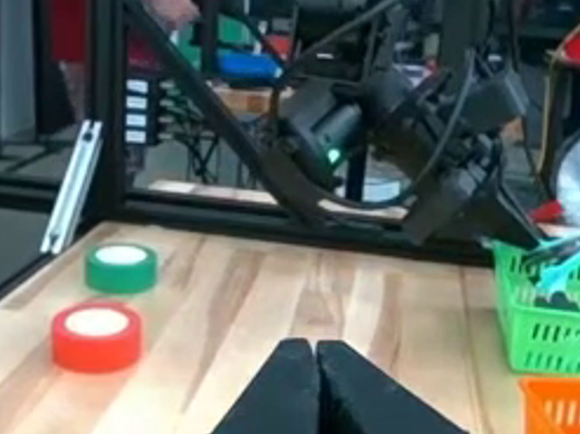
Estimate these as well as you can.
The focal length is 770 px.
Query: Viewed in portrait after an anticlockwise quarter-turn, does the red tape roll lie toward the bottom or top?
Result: Bottom.
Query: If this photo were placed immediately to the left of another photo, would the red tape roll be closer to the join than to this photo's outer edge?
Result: No.
